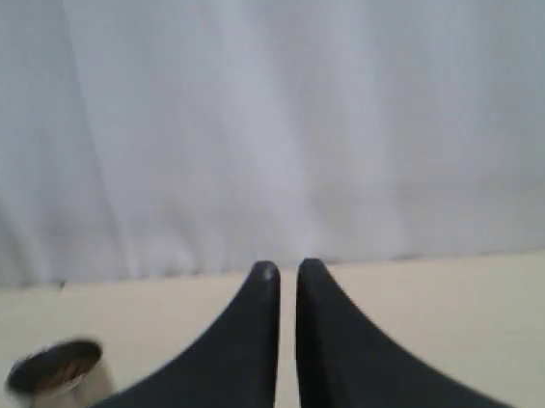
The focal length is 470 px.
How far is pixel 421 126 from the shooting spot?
62.6cm

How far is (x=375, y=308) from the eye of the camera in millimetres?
600

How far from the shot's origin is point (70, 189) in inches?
28.64

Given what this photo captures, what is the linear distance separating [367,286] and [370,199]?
12.1 centimetres

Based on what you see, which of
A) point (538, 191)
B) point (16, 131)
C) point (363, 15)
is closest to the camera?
point (363, 15)

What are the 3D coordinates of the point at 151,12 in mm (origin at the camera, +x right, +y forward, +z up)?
(-158, 620, 252)

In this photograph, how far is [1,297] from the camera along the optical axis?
807mm

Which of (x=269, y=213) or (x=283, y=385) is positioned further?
(x=269, y=213)

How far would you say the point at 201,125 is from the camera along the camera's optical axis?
66.3cm

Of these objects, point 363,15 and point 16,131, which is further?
point 16,131

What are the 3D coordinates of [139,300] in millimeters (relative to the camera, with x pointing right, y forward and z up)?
(-198, 716, -143)

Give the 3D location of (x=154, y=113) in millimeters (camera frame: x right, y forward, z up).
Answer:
(-166, 666, 128)

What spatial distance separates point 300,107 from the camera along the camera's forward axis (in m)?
0.64

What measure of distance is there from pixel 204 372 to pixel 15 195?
781 mm

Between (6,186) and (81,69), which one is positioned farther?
(6,186)

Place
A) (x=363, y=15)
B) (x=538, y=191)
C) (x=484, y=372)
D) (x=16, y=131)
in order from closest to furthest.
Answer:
(x=484, y=372) → (x=363, y=15) → (x=538, y=191) → (x=16, y=131)

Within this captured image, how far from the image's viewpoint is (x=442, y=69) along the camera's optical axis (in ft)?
1.97

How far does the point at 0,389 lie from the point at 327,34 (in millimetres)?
575

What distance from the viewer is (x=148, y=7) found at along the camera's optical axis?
0.62 meters

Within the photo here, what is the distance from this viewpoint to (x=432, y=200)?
660 mm

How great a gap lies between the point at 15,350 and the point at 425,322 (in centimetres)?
52.0

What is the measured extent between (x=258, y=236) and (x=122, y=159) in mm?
232

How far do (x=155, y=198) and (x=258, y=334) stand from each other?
0.66 m
